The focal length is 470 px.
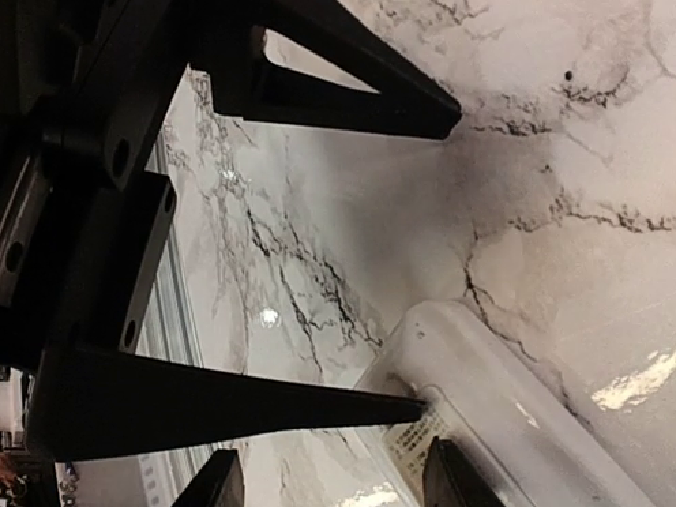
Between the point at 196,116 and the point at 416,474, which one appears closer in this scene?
the point at 416,474

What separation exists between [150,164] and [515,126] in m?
0.28

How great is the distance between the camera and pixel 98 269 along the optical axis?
0.11 metres

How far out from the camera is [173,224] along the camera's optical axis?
10.98 inches

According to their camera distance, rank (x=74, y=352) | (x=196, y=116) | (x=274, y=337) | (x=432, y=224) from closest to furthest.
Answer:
(x=74, y=352) < (x=432, y=224) < (x=274, y=337) < (x=196, y=116)

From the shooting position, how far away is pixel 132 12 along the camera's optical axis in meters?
0.08

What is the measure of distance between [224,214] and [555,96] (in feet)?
0.55

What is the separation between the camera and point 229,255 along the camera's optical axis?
0.22 meters

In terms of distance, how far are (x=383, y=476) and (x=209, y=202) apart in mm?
168

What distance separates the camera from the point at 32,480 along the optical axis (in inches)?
29.87

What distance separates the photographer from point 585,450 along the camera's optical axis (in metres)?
0.09

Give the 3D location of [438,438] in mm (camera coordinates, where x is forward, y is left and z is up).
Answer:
(97, -22, -41)

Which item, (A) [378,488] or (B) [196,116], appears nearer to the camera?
(A) [378,488]

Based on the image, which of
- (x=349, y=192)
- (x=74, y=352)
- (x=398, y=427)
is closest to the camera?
(x=74, y=352)

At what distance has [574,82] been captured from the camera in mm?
106

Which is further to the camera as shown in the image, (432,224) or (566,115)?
(432,224)

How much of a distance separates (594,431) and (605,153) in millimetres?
66

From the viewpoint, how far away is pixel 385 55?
10.9cm

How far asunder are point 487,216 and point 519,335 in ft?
0.11

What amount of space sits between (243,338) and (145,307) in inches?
3.32

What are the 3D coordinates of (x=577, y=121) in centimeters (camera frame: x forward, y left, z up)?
(10.6, -6.1, 3.3)

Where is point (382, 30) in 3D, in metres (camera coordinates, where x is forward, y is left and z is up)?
(0.162, -0.017, 0.083)

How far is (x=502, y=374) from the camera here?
4.03 inches
